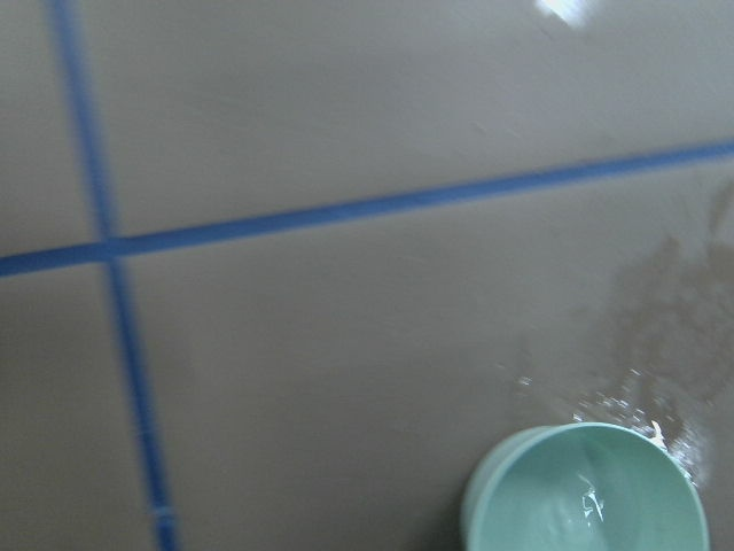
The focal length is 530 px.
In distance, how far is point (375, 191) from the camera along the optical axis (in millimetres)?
304

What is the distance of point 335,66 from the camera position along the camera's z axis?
1.006 ft

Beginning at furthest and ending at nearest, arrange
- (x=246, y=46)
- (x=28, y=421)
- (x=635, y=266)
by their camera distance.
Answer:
1. (x=635, y=266)
2. (x=246, y=46)
3. (x=28, y=421)

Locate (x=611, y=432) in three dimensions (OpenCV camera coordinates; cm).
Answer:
(13.8, 8.7, 30.1)

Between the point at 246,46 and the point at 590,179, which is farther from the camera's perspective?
the point at 590,179

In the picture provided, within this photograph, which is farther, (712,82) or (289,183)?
(712,82)

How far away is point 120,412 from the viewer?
0.278 meters

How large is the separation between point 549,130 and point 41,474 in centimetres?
33.8

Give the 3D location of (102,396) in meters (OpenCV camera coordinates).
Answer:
(-0.138, 0.061, 0.278)

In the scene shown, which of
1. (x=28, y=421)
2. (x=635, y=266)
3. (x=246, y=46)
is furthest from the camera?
(x=635, y=266)

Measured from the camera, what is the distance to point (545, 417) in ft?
1.006

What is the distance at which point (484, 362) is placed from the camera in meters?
0.305

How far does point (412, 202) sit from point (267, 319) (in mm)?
105

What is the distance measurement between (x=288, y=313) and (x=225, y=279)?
0.128 ft

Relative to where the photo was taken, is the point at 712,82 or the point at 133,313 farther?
the point at 712,82

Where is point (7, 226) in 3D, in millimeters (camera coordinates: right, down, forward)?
(-188, -27, 278)

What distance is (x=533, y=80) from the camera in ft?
1.056

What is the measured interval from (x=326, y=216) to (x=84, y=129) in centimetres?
13.7

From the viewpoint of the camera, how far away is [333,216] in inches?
11.83

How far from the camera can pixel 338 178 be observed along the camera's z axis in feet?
0.992

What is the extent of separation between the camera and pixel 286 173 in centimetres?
29.9

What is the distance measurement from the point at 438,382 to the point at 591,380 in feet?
0.300

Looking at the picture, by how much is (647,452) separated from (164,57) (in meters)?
0.347
